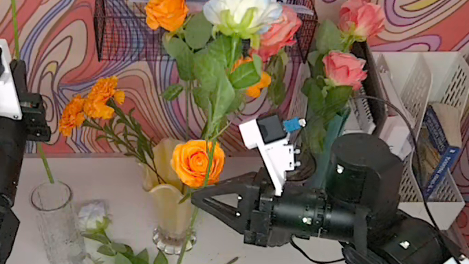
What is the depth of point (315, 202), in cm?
56.4
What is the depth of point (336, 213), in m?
0.56
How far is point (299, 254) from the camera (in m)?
0.60
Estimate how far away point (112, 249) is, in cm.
101.3
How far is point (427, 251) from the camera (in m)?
0.50
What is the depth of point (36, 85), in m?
1.12
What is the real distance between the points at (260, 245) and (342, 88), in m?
0.41
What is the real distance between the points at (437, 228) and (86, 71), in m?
0.80
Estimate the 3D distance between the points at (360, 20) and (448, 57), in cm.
34.2
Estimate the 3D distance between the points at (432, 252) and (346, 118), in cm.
41.7
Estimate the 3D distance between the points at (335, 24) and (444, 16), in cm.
30.3
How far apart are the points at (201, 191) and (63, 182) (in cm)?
37.9
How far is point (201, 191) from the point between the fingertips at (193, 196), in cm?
1.6
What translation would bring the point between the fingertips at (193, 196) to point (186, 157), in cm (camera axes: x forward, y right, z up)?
4.0, -0.8, 5.3
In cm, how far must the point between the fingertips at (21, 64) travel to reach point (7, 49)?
10.3
